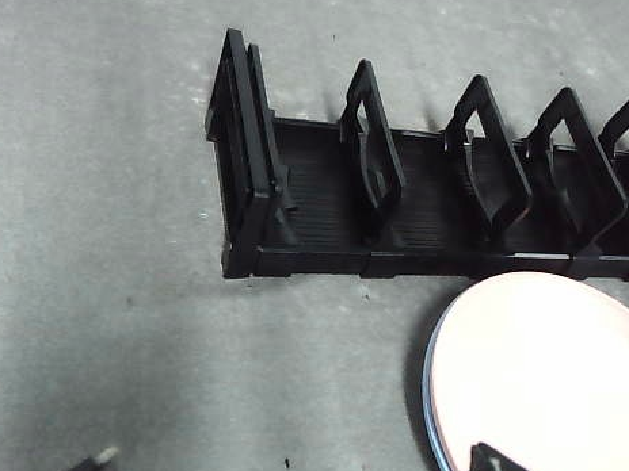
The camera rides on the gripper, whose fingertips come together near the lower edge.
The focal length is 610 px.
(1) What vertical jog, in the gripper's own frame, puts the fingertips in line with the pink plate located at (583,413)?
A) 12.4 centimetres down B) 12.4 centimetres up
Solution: A) 12.4 centimetres down
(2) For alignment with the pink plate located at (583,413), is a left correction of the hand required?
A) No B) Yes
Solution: A) No
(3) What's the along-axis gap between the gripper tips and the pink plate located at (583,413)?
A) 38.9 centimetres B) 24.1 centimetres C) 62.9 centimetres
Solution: B) 24.1 centimetres
